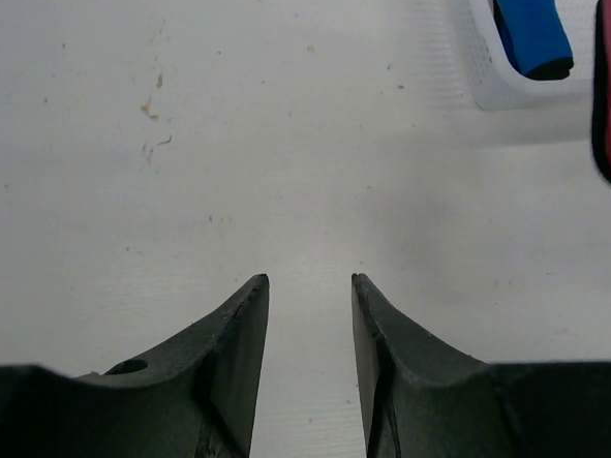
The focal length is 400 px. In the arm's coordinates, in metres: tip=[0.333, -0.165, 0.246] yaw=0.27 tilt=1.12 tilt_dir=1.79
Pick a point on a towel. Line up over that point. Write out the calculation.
Towel: pixel (531, 33)
Where the gripper would land: (290, 308)
Error right in the image ~ 0.249 m
Error up in the image ~ 0.289 m
Image right, in the arm's axes = (cos(yaw), sin(yaw)) = (cos(0.27), sin(0.27)) = (0.964, 0.267)
Image up, in the arm's axes = (-sin(yaw), cos(yaw)) = (-0.267, 0.964)
Move = error right * image right + error up * image up = 0.249 * (0.964, 0.267) + 0.289 * (-0.267, 0.964) = (0.163, 0.345) m
Goal = tip + move = (0.333, -0.165) + (0.163, 0.345) = (0.496, 0.180) m
Length of the move = sqrt(0.163**2 + 0.345**2) = 0.382 m
Lined up already (within 0.02 m)? 0.382 >= 0.02, so no
